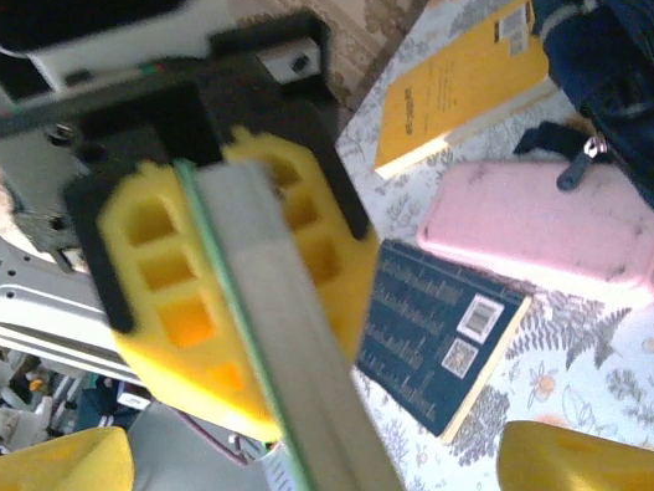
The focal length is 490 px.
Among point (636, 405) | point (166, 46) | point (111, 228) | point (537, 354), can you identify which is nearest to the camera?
point (111, 228)

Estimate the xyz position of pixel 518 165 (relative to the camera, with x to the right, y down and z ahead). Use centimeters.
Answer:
(15.3, -6.3, 39.5)

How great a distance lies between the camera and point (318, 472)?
0.072 metres

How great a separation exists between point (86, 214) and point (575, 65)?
1.206 feet

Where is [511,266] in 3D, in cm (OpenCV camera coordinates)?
(13.7, 1.6, 36.4)

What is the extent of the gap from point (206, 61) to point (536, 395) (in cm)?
31.0

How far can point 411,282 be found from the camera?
46.0 centimetres

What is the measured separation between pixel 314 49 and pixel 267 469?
19.09 inches

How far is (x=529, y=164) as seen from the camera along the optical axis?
38.7cm

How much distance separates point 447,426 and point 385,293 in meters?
0.151

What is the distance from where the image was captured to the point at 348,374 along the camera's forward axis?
0.261 feet

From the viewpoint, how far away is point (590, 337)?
0.325 metres

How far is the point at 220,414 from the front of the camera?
0.328 ft

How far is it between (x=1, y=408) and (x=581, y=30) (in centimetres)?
135.5

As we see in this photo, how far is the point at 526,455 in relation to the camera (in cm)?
8.0

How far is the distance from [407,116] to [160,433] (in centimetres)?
60.1

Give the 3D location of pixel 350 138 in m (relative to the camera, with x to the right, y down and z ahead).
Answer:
(0.033, -0.149, 0.687)

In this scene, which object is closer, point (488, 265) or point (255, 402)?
point (255, 402)

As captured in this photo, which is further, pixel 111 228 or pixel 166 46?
pixel 166 46

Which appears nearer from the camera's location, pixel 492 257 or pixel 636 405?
pixel 636 405

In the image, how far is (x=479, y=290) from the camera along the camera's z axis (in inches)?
15.62

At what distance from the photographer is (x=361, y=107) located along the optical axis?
2.296ft

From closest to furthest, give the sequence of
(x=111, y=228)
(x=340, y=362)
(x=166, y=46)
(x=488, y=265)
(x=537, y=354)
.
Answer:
1. (x=340, y=362)
2. (x=111, y=228)
3. (x=166, y=46)
4. (x=537, y=354)
5. (x=488, y=265)
